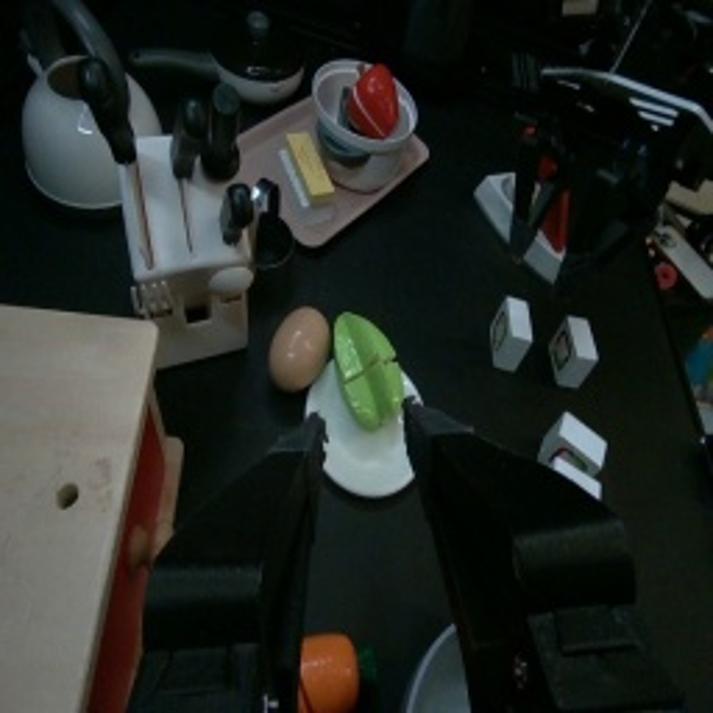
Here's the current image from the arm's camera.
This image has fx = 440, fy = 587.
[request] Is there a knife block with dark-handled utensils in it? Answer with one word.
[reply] Yes
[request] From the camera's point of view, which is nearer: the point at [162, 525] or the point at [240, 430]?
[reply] the point at [162, 525]
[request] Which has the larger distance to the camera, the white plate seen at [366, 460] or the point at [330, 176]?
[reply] the point at [330, 176]
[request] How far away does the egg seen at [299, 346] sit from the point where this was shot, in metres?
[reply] about 0.333 m
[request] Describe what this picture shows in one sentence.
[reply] A black gripper reaches over a dark table holding toy kitchen items, including a green vegetable-like piece on a small white dish, a brown egg, a knife block, a kettle and a pink tray with a bowl.
